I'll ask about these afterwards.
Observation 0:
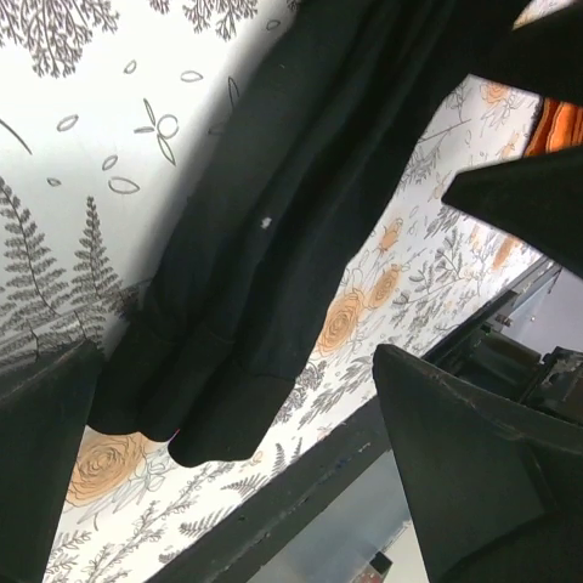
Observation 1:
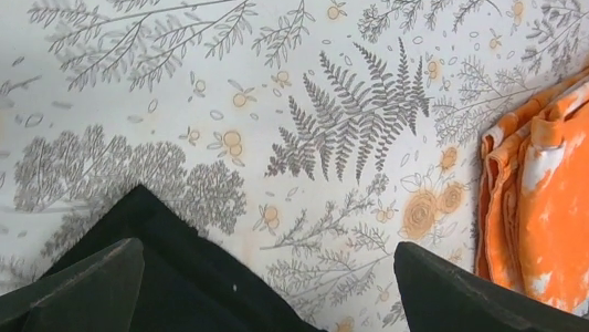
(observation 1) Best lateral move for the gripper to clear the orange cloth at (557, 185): left.
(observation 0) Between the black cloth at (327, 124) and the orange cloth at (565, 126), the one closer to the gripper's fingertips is the black cloth.
